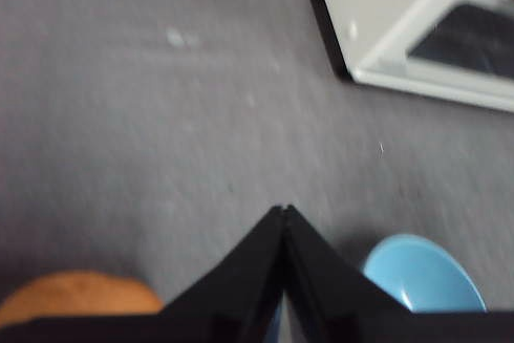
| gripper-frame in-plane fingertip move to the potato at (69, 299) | 11 centimetres to the left, 10 centimetres down |
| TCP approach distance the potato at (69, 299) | 10 centimetres |
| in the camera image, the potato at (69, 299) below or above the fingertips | below |
